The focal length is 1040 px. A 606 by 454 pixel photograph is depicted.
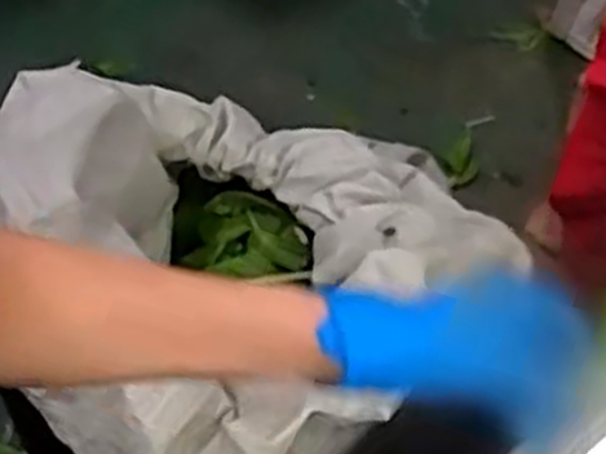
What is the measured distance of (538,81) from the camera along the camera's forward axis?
1.873 metres

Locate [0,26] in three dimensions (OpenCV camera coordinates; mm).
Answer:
(-553, -367, 1889)

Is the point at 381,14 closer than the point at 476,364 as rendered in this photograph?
No

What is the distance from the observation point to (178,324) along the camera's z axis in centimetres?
47.8

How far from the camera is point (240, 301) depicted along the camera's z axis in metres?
0.480

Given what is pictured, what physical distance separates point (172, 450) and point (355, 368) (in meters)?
0.336

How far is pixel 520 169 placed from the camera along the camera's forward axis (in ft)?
5.946

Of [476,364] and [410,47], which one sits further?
[410,47]

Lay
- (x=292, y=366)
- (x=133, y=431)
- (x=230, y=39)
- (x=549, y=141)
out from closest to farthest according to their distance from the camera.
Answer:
1. (x=292, y=366)
2. (x=133, y=431)
3. (x=549, y=141)
4. (x=230, y=39)

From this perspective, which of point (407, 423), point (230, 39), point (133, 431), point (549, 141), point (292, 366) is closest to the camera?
point (292, 366)

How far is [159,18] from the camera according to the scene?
1.956 meters

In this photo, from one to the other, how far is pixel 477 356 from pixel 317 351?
8.4 centimetres

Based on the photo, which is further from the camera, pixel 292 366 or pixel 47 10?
pixel 47 10

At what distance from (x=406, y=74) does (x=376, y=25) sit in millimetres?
120

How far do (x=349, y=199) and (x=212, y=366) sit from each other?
21.49 inches

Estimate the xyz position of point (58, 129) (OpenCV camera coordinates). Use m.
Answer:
(-0.224, -0.089, 0.949)

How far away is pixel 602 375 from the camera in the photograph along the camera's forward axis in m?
0.530

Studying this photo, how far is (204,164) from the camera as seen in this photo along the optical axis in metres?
1.105

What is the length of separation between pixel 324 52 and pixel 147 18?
1.116 ft

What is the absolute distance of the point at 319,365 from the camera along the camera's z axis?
0.489 m

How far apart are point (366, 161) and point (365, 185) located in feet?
0.122

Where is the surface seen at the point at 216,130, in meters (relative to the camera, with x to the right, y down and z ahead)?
(-0.091, -0.101, 1.086)
